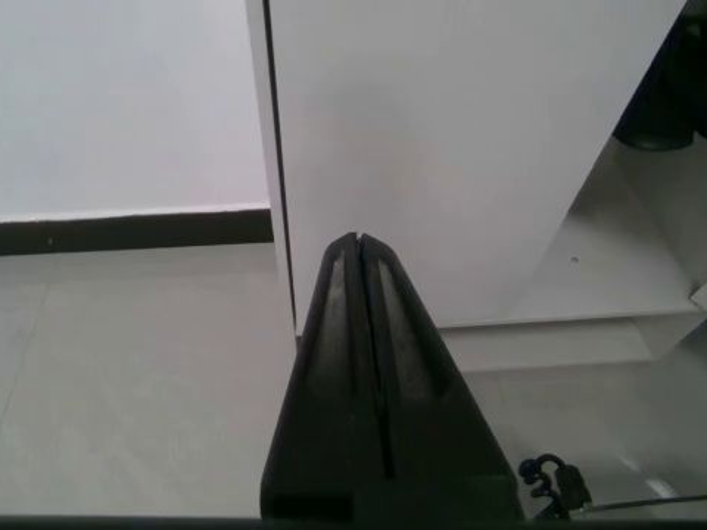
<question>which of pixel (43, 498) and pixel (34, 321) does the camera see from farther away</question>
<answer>Pixel (34, 321)</answer>
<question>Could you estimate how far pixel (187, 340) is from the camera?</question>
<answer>71.1 cm</answer>
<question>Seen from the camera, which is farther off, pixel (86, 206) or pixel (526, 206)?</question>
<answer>Pixel (86, 206)</answer>
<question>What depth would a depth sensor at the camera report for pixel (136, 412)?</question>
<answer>64.3 cm</answer>
